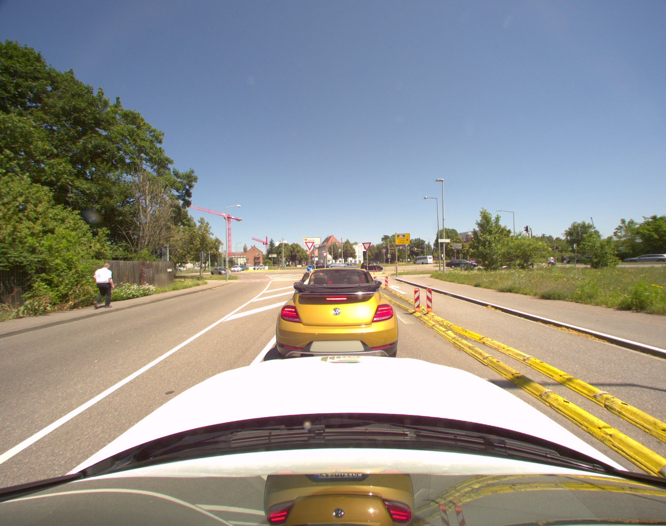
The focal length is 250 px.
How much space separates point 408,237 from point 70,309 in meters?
24.2

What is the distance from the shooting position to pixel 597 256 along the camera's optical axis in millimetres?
23151

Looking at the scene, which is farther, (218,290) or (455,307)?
(218,290)

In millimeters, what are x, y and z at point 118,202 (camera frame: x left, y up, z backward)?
(14225, 3757, -16136)

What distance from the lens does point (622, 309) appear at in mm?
6398

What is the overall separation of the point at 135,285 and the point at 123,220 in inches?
346

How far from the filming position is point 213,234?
37315mm

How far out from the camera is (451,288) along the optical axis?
1263 cm

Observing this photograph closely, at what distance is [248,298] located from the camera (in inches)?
467

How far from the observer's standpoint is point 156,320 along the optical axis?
759 cm

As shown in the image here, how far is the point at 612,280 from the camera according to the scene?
1167 centimetres

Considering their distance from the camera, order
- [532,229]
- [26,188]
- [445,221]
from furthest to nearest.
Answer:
[532,229], [445,221], [26,188]

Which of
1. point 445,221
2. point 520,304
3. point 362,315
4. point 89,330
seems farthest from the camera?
point 445,221

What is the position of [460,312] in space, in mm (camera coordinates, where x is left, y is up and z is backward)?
(-3639, -1502, -7376)

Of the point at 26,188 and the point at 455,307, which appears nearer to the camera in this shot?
the point at 455,307

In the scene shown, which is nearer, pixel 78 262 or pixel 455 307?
pixel 455 307

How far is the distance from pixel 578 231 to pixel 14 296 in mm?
104419

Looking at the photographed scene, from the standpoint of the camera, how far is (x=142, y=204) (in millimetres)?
17611

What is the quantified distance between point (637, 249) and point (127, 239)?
77.2 meters

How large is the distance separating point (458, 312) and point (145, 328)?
8.71 m

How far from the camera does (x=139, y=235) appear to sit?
1912cm

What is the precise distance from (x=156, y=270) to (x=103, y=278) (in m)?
7.20

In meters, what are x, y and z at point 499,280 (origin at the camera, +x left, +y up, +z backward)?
(-8.16, -0.93, -12.55)
